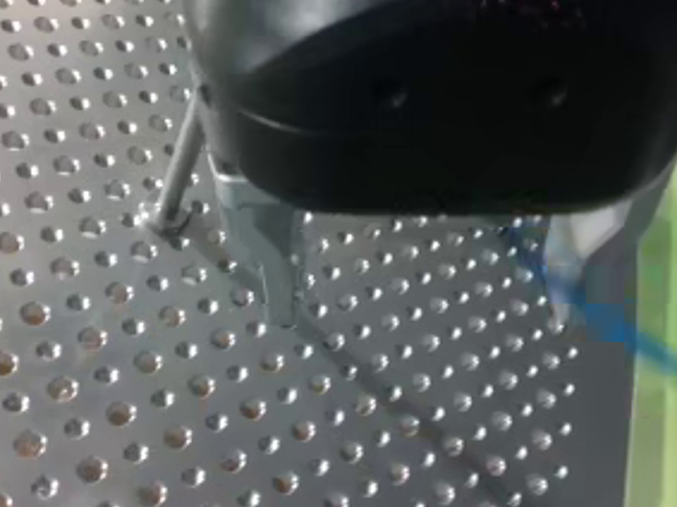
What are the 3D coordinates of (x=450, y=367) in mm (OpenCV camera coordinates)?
(48, 48, 304)

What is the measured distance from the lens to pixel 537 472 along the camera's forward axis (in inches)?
11.62

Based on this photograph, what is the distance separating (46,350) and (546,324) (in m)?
0.215

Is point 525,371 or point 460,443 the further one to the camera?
point 525,371

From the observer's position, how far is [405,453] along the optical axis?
0.909 ft

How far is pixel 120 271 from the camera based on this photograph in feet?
0.887

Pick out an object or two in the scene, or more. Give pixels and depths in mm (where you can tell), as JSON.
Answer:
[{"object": "blue cable", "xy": [625, 338]}, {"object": "thin upright post", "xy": [175, 180], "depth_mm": 269}]

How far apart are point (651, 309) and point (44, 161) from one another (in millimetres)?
295

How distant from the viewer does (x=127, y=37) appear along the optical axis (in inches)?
12.92

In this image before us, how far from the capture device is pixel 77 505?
0.226m

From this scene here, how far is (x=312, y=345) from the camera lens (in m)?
0.285

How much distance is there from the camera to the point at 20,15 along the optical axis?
0.311 m

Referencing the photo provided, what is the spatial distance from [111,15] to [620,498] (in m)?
0.306

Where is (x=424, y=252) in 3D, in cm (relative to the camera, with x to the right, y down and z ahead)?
(4.0, -0.1, 33.2)

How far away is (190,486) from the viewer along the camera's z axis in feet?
0.792

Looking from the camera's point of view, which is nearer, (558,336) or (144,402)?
(144,402)

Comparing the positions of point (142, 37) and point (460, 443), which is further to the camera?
point (142, 37)

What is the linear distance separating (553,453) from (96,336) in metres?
0.189
